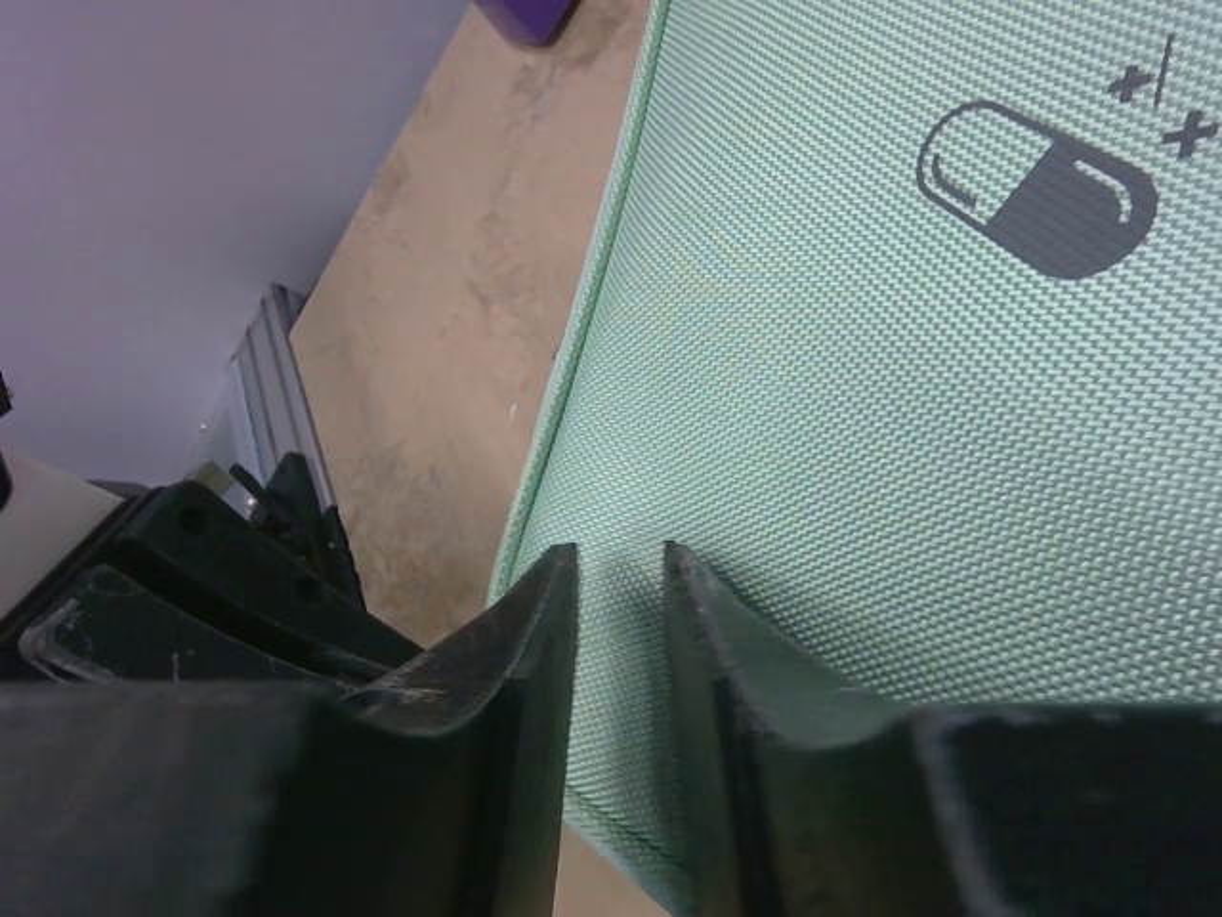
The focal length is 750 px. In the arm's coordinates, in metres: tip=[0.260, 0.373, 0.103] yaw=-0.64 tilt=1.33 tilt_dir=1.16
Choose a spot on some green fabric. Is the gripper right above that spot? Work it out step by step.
Green fabric: at (858, 478)
Spot straight below the gripper: (634, 564)
Offset right in the image: about 0.050 m
Offset up in the image: about 0.007 m
Image right, in the arm's axes = (cos(yaw), sin(yaw)) = (cos(-0.64), sin(-0.64)) = (0.802, -0.597)
Image up, in the arm's axes = (-sin(yaw), cos(yaw)) = (0.597, 0.802)
Move = offset right * image right + offset up * image up = 0.050 * (0.802, -0.597) + 0.007 * (0.597, 0.802) = (0.044, -0.024) m
Target = tip + move = (0.260, 0.373) + (0.044, -0.024) = (0.304, 0.349) m
Distance to move = sqrt(0.044^2 + (-0.024)^2) = 0.050 m
Lined up (within 0.02 m)? 0.050 >= 0.02, so no
